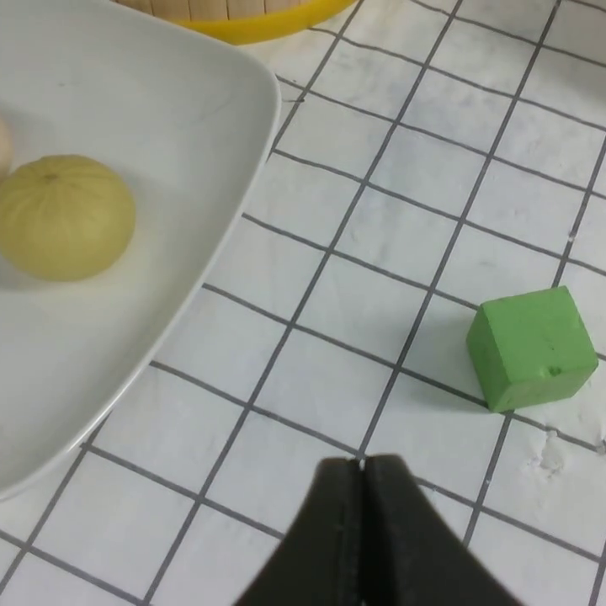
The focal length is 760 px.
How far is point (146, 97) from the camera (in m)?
0.378
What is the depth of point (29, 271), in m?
0.307
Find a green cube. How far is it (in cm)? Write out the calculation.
Position in the image: (530, 343)
Endpoints: (473, 362), (588, 335)
Span in the image = sqrt((588 - 473)^2 + (362 - 335)^2) = 118 px
True span: about 4.6 cm
Distance from the camera = focal length * true span / span in the image = 760 * 4.6 / 118 = 29.6 cm
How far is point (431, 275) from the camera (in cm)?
34.1
